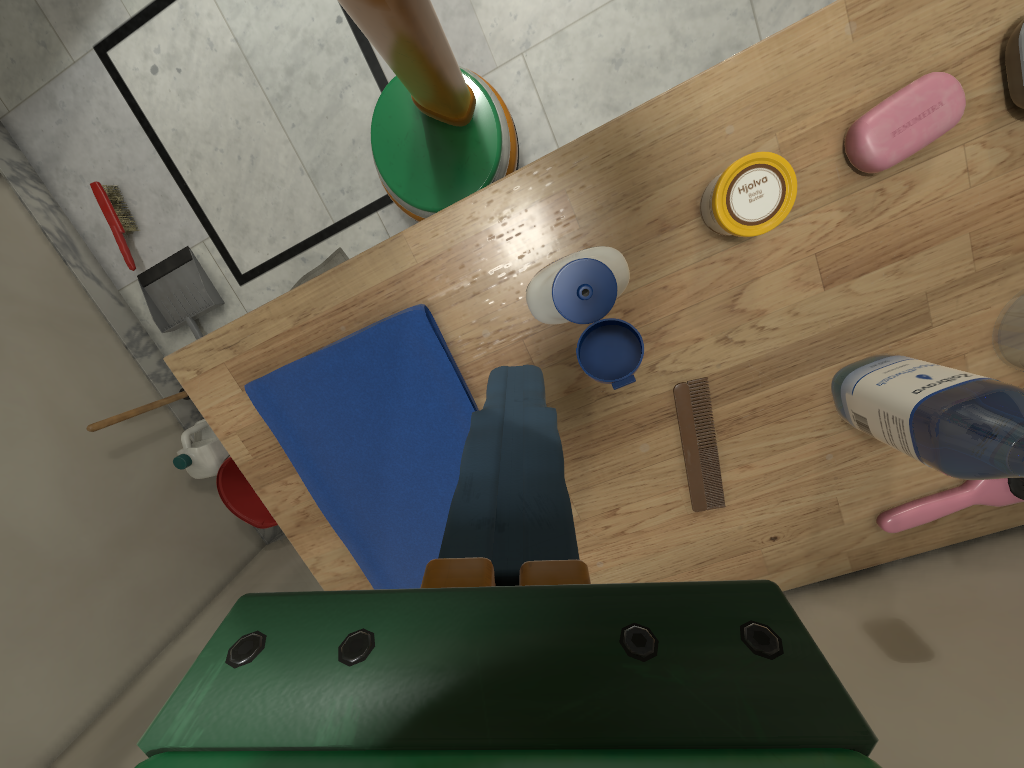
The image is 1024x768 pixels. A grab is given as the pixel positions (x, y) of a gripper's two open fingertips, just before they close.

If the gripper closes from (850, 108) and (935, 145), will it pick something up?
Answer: Yes

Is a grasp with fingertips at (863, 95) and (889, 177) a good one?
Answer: Yes

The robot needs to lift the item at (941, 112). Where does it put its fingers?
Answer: [[876, 89], [908, 164]]

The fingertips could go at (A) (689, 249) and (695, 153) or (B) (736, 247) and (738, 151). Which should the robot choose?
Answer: B

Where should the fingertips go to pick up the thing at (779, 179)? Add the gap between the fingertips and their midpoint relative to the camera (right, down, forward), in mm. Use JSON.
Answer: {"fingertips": [[732, 150], [745, 246]], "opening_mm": 90, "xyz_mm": [220, -178, 389]}

